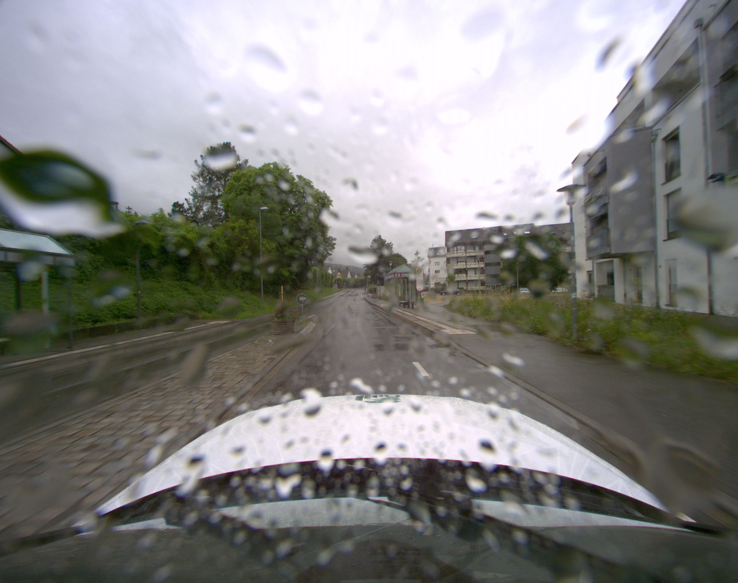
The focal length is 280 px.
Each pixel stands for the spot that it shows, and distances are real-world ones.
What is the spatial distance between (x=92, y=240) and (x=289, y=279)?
20.1 m

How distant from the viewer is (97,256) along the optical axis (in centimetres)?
1209

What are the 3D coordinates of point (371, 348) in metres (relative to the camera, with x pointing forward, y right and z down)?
(7.27, -0.08, 1.51)

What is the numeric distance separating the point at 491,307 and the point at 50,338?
15.4 m

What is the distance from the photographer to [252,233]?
22889 mm

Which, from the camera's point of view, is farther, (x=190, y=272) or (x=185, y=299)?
(x=190, y=272)

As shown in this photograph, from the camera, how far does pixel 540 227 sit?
64672 millimetres

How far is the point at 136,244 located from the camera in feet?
38.2

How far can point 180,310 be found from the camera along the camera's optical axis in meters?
14.7

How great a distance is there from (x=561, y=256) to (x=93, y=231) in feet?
203

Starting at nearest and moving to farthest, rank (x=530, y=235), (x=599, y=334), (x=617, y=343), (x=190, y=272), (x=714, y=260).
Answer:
(x=617, y=343)
(x=599, y=334)
(x=714, y=260)
(x=190, y=272)
(x=530, y=235)

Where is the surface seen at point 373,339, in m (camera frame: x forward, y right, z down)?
(8.56, -0.03, 1.52)

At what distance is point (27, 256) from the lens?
6.56 meters

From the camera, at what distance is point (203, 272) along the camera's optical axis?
744 inches

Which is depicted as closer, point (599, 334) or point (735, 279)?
point (599, 334)

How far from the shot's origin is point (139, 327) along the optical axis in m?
11.6

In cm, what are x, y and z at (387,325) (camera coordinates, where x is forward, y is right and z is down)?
(1178, 56, 149)

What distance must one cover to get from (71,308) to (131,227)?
5.80m

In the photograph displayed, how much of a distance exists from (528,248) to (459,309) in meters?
44.6

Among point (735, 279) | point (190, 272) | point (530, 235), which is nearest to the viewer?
point (735, 279)

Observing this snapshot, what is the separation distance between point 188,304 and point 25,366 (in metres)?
9.72

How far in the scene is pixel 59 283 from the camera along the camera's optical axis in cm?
1063

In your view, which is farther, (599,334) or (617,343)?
(599,334)
